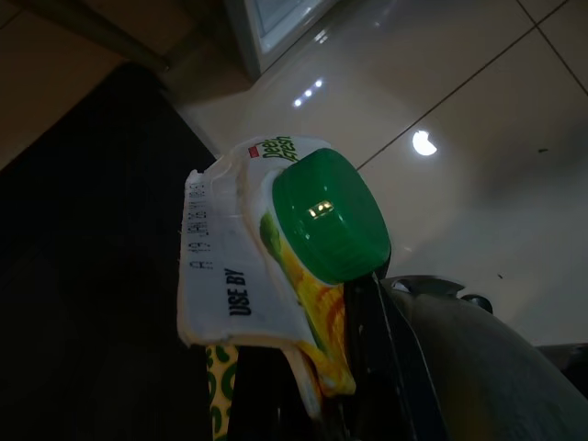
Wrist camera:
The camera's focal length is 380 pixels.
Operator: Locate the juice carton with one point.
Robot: (x=230, y=267)
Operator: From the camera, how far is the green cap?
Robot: 3 in.
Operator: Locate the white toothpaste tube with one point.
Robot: White toothpaste tube not visible.
